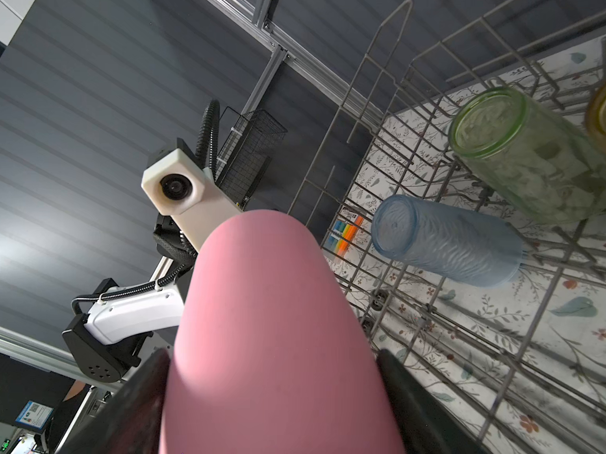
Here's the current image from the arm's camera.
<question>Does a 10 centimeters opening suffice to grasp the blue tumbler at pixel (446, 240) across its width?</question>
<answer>yes</answer>
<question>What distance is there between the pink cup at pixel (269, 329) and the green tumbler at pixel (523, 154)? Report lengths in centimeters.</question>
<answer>26.0</answer>
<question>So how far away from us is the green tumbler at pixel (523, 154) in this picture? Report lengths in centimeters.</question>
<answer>21.8</answer>
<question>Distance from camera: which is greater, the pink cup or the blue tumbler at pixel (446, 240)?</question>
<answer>blue tumbler</answer>
